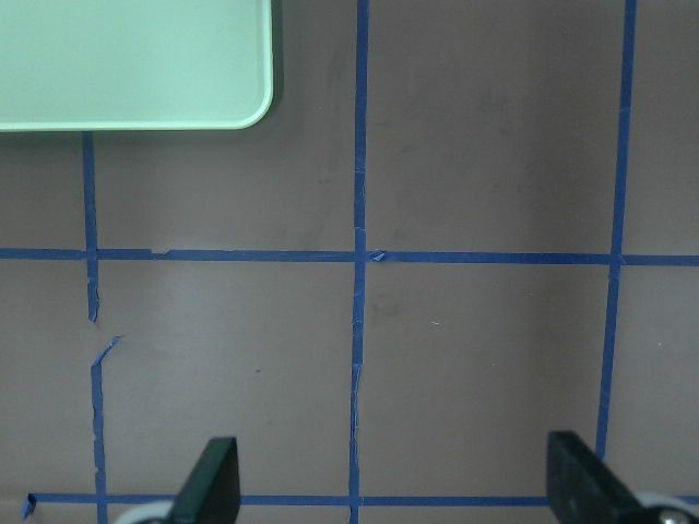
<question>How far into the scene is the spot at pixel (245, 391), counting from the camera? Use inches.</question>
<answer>18.9 in.</answer>
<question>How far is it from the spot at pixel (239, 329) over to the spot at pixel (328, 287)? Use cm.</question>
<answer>9.1 cm.</answer>
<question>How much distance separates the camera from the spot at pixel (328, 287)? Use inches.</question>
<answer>18.4 in.</answer>
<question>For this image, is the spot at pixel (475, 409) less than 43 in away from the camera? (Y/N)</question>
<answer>Y.</answer>
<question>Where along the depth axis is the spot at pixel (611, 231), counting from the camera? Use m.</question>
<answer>0.466 m.</answer>
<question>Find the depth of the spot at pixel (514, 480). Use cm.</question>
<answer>49.6 cm.</answer>
